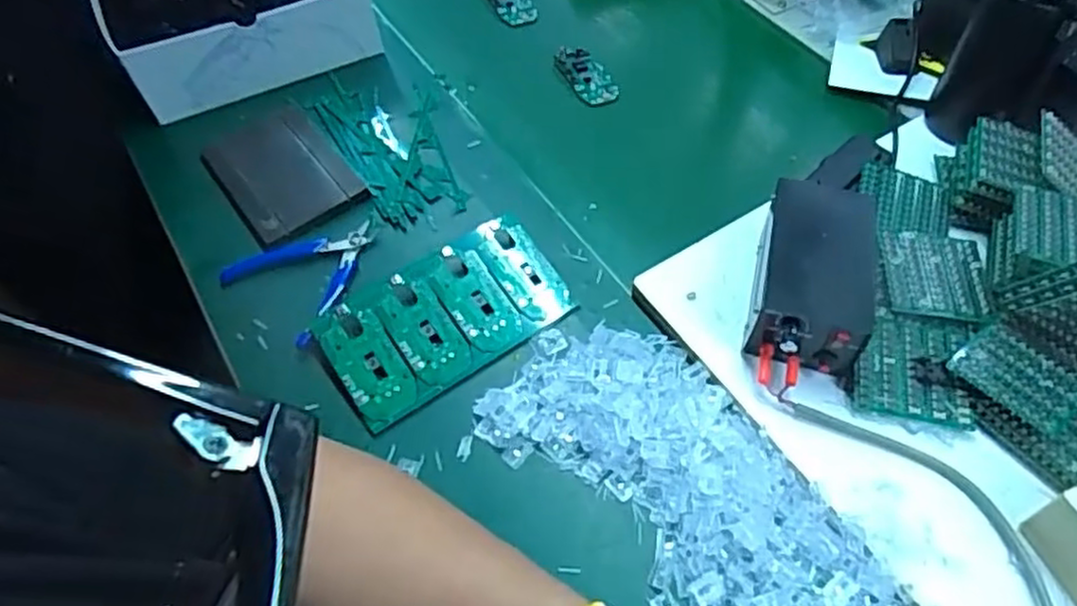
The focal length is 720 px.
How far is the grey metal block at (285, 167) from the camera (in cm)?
65.5
